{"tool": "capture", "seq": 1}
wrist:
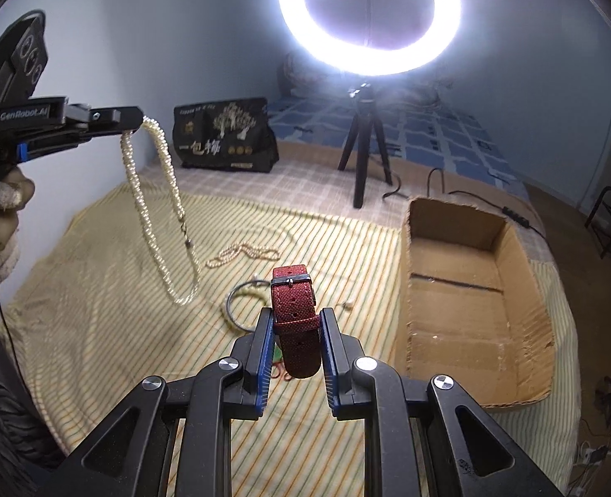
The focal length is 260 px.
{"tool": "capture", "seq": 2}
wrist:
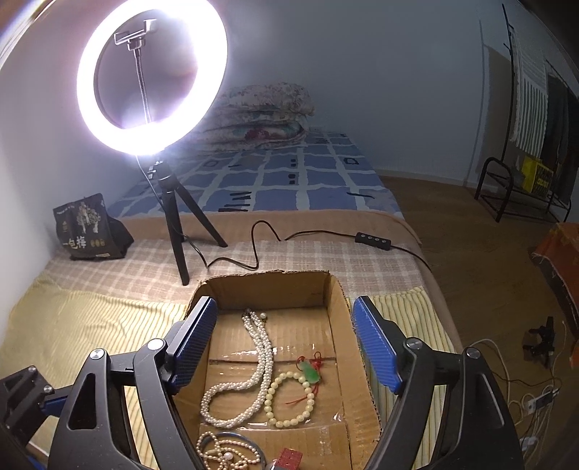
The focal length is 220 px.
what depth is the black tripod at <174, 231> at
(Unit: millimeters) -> 330
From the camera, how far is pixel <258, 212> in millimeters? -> 507
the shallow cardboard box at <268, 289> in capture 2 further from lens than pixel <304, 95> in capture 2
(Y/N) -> N
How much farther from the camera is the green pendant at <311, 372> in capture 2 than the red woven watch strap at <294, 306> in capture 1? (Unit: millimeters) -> 107
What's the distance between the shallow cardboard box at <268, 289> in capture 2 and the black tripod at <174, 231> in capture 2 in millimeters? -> 184
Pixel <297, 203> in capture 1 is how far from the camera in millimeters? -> 416
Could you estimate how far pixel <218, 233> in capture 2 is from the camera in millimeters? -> 412
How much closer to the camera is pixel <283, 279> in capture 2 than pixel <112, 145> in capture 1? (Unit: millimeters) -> 174
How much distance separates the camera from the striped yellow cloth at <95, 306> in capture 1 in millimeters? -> 266
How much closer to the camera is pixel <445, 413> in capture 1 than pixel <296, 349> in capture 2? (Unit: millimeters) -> 191
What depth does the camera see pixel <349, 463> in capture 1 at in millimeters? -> 160
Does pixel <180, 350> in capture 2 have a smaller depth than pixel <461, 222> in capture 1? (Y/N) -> Y
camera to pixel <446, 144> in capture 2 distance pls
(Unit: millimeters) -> 1264
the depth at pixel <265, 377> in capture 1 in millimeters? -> 75
